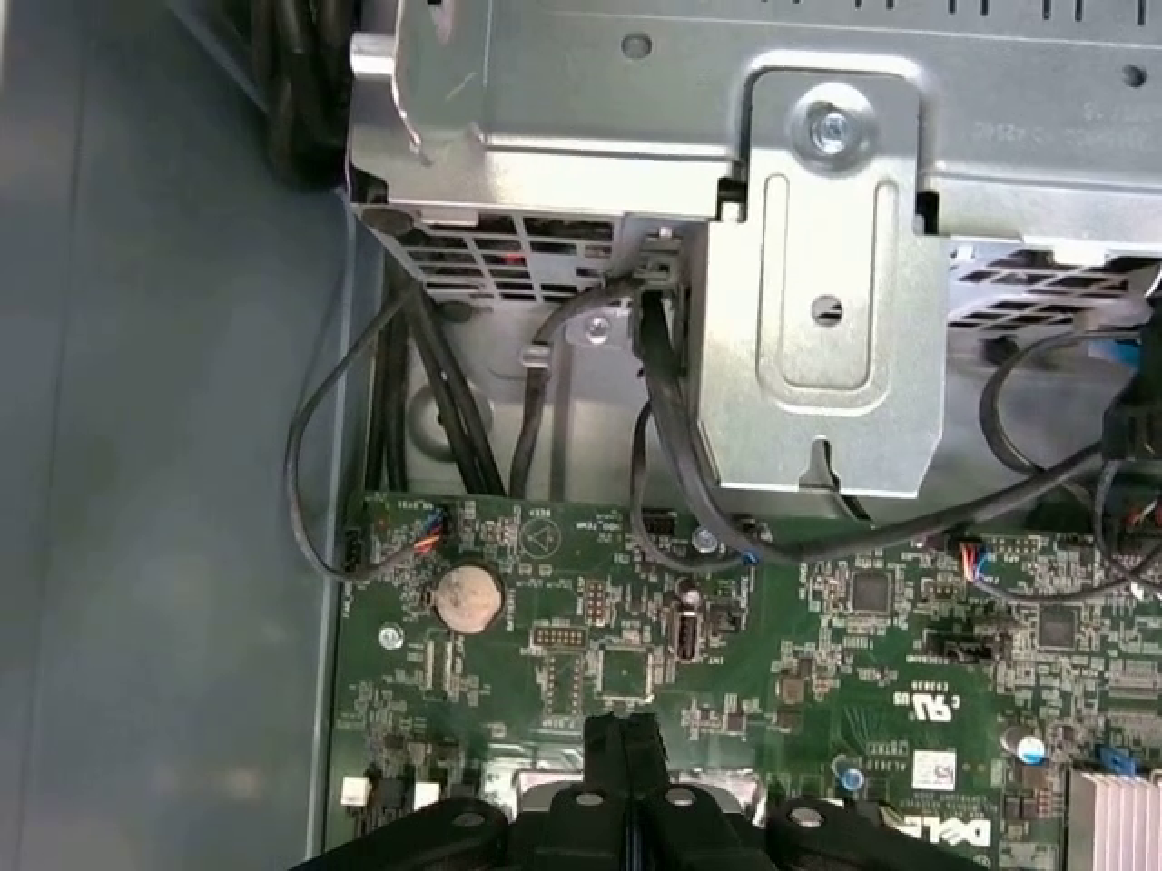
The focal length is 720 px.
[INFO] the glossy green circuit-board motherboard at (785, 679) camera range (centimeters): 21.8
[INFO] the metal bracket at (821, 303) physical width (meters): 0.049
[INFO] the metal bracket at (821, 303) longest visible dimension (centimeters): 7.3
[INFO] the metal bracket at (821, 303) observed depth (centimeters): 14.1
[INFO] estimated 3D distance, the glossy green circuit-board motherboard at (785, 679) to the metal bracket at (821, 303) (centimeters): 12.6
